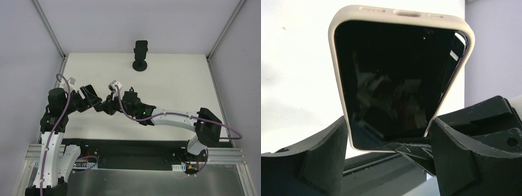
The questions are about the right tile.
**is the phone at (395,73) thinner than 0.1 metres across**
yes

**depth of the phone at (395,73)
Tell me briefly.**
Somewhere near 0.094 metres.

